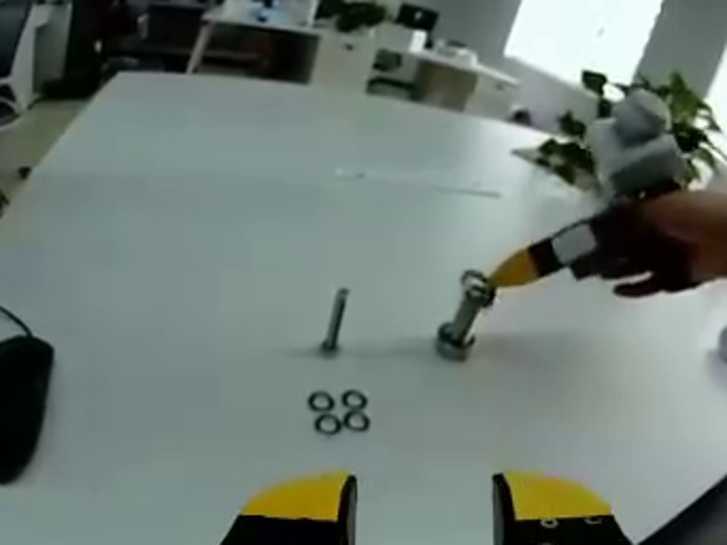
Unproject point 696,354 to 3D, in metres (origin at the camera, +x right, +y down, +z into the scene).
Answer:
(0.443, 0.111, 0.477)

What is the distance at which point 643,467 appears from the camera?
12.07 inches

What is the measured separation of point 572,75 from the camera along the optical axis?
3179 millimetres

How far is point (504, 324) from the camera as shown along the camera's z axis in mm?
443

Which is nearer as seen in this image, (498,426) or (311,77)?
(498,426)

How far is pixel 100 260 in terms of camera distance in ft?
1.244

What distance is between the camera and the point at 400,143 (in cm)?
87.9

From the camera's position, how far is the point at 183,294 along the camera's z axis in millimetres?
373

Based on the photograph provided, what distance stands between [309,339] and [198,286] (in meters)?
0.114

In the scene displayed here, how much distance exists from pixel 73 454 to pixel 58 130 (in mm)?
3234

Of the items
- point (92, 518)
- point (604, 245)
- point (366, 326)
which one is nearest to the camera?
point (92, 518)

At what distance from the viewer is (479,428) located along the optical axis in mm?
321

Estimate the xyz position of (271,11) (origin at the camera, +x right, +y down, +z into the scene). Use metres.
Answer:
(-0.727, -1.893, 2.859)

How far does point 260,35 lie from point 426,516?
5162 mm

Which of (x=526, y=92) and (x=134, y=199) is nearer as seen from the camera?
(x=134, y=199)

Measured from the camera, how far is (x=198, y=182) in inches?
21.65

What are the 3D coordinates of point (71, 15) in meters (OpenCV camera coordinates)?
(-2.630, -2.190, 2.830)

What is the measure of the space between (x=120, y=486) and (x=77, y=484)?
0.095 ft

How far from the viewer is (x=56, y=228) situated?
400 mm

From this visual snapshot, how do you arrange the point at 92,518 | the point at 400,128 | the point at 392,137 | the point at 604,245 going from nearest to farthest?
1. the point at 92,518
2. the point at 604,245
3. the point at 392,137
4. the point at 400,128

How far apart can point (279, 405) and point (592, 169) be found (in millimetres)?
892

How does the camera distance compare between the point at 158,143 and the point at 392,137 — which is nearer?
the point at 158,143

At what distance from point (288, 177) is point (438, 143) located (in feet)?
1.487
